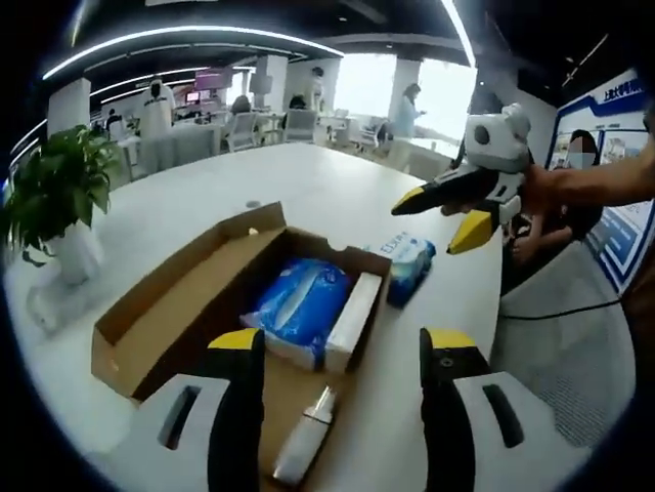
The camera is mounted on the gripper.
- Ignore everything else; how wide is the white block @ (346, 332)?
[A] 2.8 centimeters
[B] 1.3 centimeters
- [A] 2.8 centimeters
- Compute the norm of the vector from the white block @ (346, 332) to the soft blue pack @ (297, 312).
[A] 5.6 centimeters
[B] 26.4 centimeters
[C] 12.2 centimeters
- [A] 5.6 centimeters
